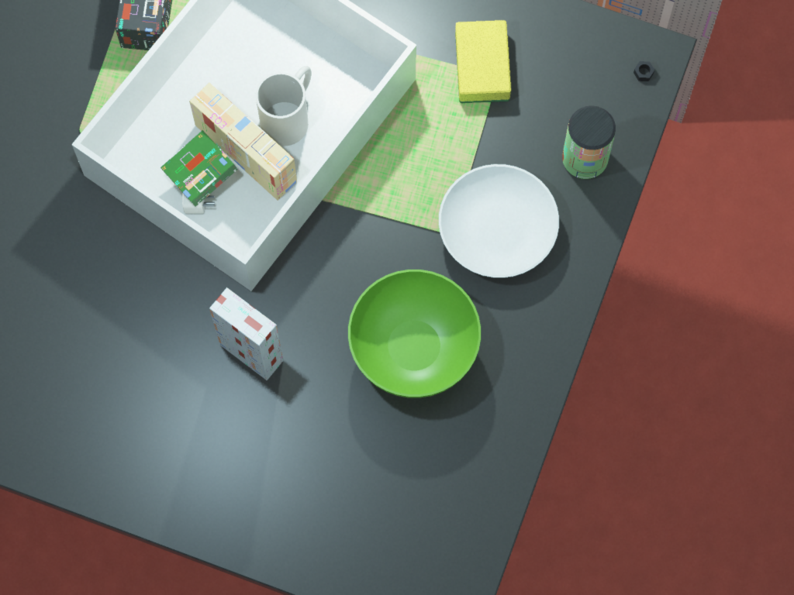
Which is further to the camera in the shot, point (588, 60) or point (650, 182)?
point (650, 182)

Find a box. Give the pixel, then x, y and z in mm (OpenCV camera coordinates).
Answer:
(243,141), at (-214, -218, 2963)

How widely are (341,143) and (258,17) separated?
294 millimetres

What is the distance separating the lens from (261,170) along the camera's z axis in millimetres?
2966

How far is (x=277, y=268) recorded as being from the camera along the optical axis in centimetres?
301.0

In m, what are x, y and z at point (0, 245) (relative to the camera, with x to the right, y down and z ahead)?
(-0.564, -0.073, 3.020)

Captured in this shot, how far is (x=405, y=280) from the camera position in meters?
2.957

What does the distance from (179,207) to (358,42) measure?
357 millimetres

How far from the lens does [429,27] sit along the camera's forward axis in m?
3.123

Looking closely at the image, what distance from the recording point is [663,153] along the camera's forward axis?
159.51 inches

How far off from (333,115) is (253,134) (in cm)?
15.6

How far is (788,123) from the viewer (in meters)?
4.070

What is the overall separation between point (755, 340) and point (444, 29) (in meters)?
1.117

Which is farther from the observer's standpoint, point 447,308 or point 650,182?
point 650,182

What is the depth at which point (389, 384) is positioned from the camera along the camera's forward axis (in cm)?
293.1

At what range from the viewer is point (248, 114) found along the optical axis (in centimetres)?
307.5

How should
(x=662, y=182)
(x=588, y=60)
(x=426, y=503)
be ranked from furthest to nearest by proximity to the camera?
(x=662, y=182)
(x=588, y=60)
(x=426, y=503)

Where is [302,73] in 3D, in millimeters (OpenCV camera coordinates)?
(-134, -317, 2996)
